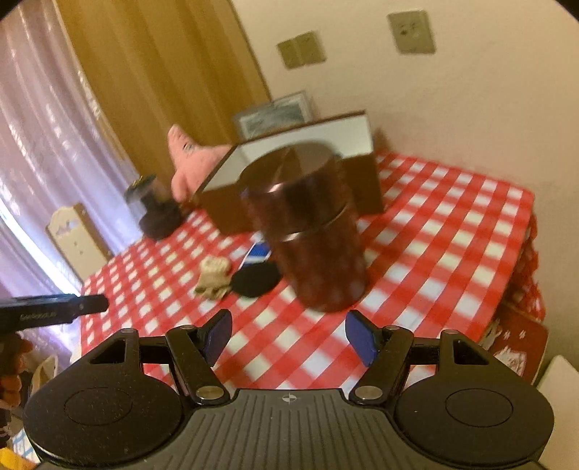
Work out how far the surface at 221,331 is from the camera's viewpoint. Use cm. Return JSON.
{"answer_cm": 11.4}
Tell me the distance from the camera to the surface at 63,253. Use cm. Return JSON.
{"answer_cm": 100.6}
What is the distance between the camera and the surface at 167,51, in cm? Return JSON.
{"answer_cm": 56.7}
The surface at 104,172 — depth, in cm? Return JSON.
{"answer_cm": 122.9}
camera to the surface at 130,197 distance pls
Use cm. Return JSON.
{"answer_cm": 59.4}
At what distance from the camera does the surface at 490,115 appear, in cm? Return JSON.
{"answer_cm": 34.0}
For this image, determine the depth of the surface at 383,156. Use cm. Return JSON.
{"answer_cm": 59.3}
